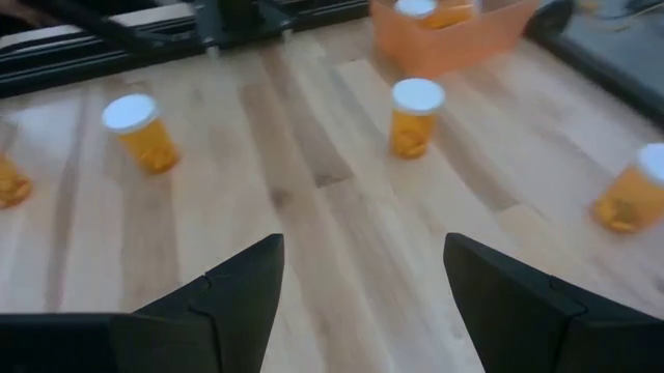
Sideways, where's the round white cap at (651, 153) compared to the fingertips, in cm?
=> right: 22.5
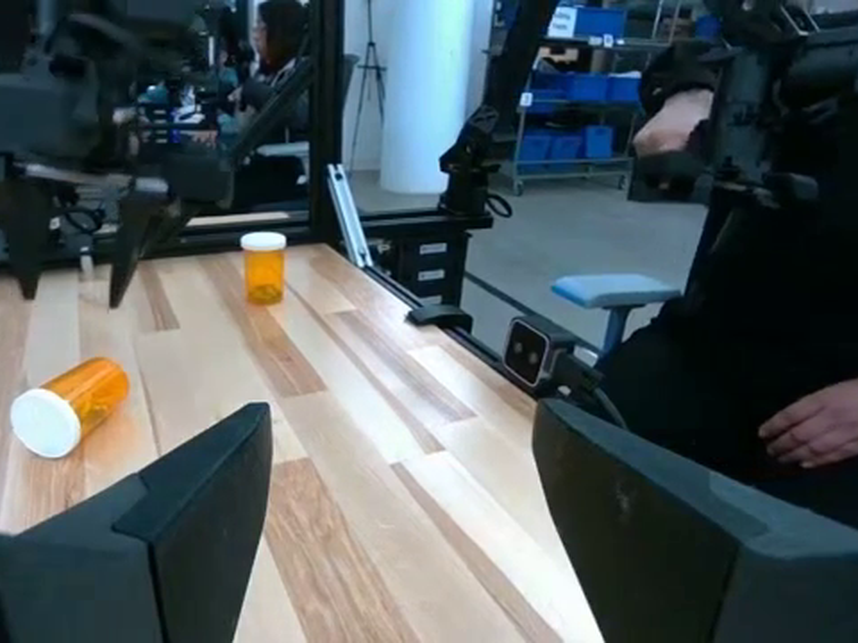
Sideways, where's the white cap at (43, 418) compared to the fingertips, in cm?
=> left: 20.6
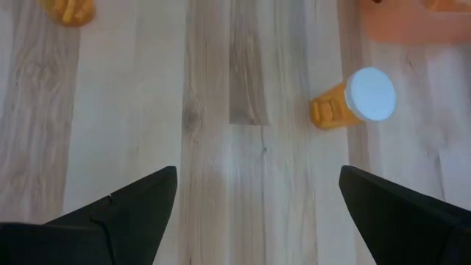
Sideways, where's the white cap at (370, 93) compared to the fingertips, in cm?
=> right: 9.8
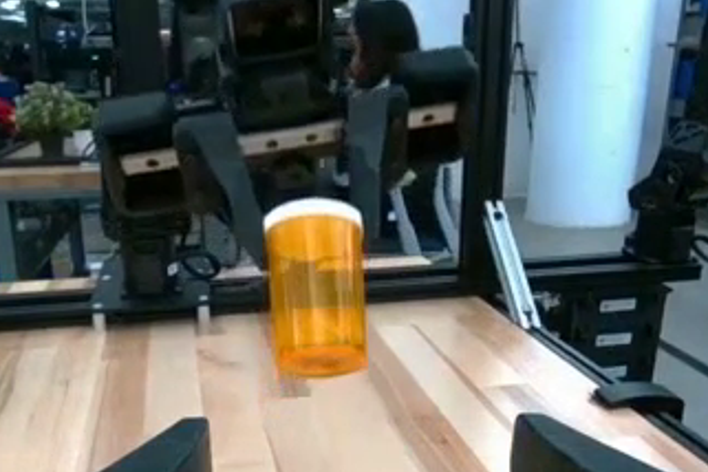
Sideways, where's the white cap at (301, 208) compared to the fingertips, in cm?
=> left: 1.1
